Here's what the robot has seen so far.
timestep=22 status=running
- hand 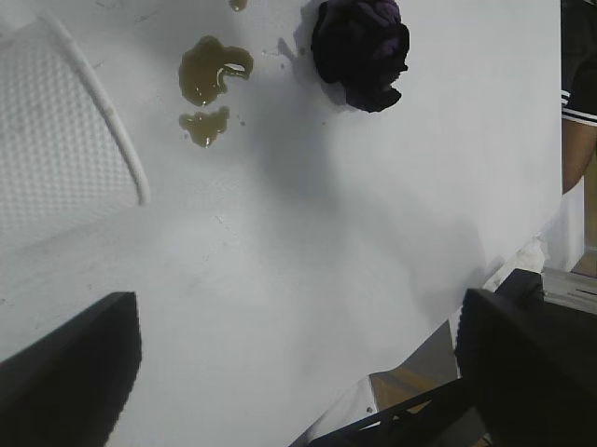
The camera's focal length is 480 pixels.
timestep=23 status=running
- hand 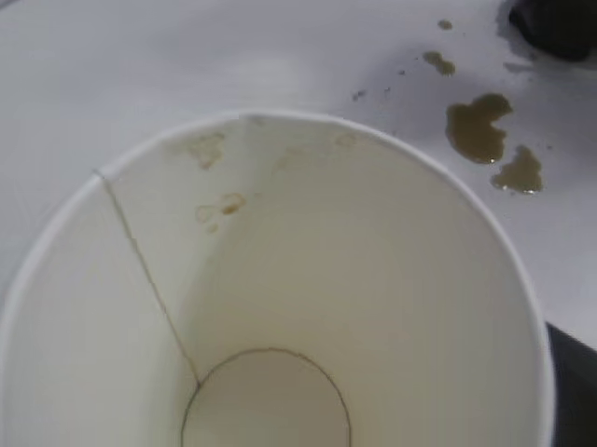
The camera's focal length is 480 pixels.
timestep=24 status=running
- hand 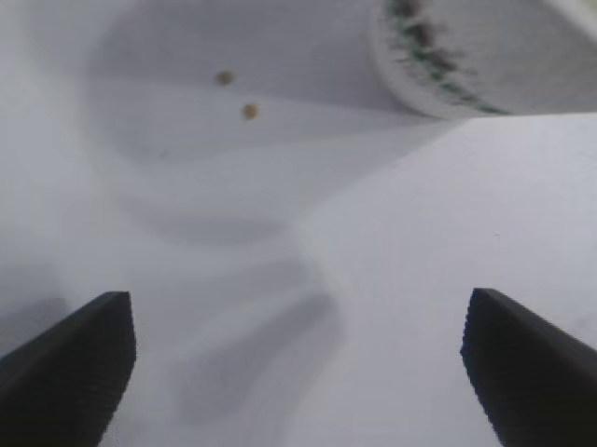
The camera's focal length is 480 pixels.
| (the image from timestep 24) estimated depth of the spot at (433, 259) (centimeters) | 19.9 |
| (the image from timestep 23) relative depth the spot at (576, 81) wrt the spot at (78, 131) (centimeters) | 4.1 |
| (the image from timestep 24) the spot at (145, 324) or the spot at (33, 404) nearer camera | spot at (33, 404) |
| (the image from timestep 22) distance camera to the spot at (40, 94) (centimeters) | 16.4 |
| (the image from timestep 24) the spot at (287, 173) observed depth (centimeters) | 19.8 |
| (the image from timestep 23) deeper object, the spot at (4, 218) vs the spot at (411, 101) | spot at (411, 101) |
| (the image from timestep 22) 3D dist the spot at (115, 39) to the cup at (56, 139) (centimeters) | 10.1 |
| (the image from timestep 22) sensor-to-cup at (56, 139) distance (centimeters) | 16.8 |
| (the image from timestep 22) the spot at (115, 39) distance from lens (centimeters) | 24.7 |
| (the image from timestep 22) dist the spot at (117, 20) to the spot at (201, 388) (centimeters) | 23.2 |
